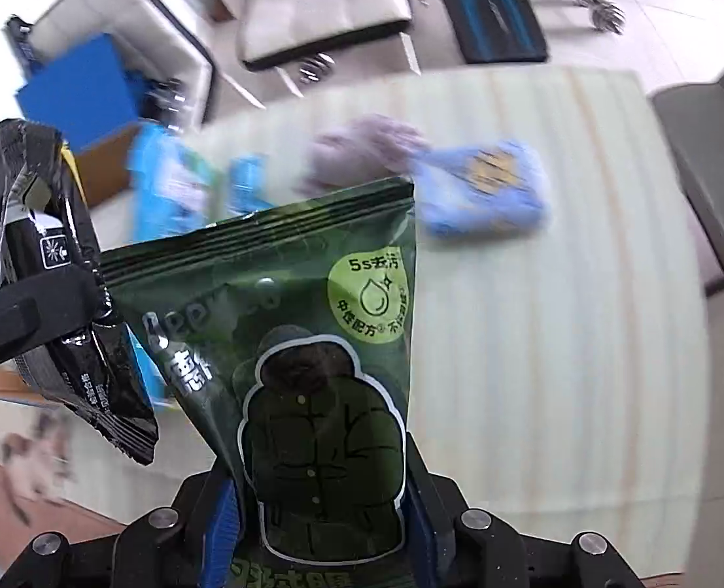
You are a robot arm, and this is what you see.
Compute the depth of the spot at pixel 72,247 in camera coordinates.
a) 0.310 m
b) 0.143 m
c) 0.670 m
-> b) 0.143 m
Are the camera and the spot at pixel 398,245 separated by more than 0.2 m?
a) Yes
b) No
-> b) No
The spot at pixel 649,305 — depth?
a) 0.276 m
b) 0.524 m
-> a) 0.276 m
How much further from the camera does the spot at pixel 376,76 appear to be than the spot at pixel 255,488?
a) 0.540 m
b) 1.164 m
-> b) 1.164 m
Is the spot at pixel 380,455 further away from the camera than the spot at pixel 524,324?
a) Yes
b) No
-> b) No
